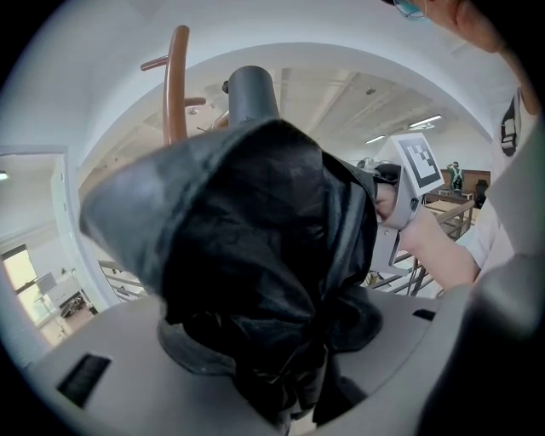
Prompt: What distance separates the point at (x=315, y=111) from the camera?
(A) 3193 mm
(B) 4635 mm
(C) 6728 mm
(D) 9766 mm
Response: (A)

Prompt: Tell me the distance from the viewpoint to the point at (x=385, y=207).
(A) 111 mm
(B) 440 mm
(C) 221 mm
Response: (A)

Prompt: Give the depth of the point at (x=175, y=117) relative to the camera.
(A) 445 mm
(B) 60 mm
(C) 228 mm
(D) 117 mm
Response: (D)

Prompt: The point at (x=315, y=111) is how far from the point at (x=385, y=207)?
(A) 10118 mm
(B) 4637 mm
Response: (B)

